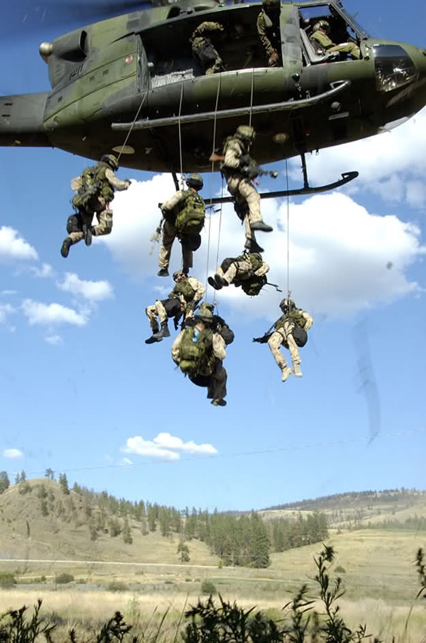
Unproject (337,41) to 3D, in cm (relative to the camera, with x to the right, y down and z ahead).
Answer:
(178, -399, 876)

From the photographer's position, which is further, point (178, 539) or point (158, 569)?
point (158, 569)

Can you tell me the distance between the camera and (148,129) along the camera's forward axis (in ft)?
28.3

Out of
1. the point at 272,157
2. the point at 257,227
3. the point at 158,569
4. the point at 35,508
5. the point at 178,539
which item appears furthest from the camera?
the point at 35,508

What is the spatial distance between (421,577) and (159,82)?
7.74m

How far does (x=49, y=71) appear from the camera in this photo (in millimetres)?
10133

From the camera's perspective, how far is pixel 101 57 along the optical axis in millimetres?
9227

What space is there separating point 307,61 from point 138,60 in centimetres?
241

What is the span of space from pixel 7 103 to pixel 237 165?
4609mm

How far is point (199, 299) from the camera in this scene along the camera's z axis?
29.7 feet

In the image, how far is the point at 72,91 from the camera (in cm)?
950

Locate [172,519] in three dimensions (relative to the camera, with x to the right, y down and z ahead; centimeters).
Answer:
(-149, 733, 2273)

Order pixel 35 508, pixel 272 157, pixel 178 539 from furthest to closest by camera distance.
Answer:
1. pixel 35 508
2. pixel 178 539
3. pixel 272 157

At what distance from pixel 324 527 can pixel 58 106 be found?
34.0ft

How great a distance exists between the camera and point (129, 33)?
29.5ft

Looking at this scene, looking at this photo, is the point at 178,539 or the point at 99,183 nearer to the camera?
the point at 99,183

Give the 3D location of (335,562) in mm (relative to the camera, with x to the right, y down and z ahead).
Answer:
(669, 1323, 3375)

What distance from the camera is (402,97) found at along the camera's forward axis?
8.47 meters

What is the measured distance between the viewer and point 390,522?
28.5ft

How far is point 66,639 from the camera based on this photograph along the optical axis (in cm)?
780

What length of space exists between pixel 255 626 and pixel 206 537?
16069mm

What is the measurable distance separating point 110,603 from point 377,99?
13.2 meters

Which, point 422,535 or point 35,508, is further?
point 35,508
